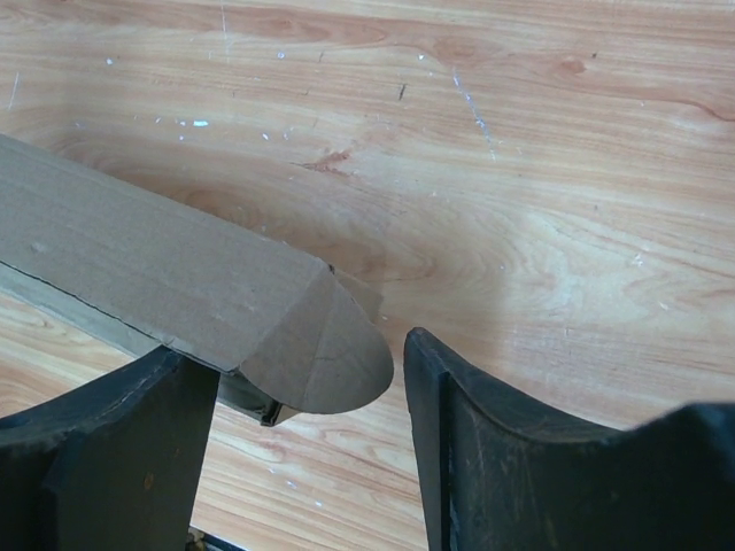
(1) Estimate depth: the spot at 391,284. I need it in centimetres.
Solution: around 23.0 centimeters
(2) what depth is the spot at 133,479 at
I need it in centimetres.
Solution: around 8.3 centimeters
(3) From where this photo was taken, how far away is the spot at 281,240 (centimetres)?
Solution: around 24.1 centimeters
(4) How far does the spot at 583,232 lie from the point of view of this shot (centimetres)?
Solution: around 21.1 centimeters
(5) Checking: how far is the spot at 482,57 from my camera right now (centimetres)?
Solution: around 21.8 centimeters
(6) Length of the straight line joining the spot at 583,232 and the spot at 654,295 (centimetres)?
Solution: around 3.7 centimeters
